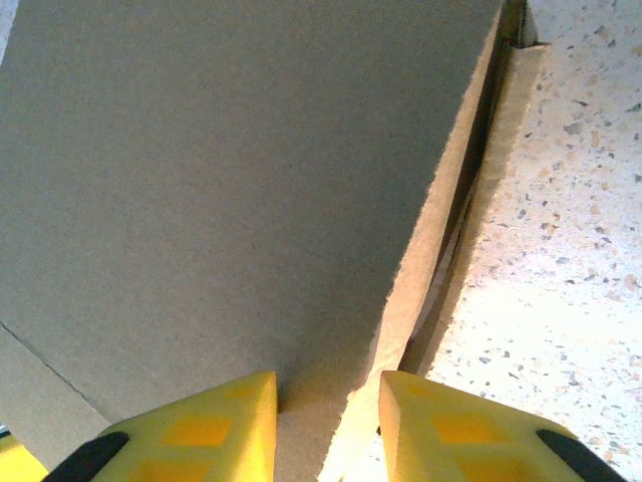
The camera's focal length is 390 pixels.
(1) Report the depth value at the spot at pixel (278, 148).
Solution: 10.0cm
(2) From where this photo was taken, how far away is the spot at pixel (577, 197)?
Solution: 12.2cm
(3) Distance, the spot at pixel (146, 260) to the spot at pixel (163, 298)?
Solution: 1.3cm
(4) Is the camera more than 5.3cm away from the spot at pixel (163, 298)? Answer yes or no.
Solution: Yes
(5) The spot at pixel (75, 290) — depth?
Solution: 14.2cm
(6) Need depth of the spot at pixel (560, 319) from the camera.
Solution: 13.9cm
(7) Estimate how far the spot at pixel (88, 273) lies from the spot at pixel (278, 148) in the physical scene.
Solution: 8.7cm
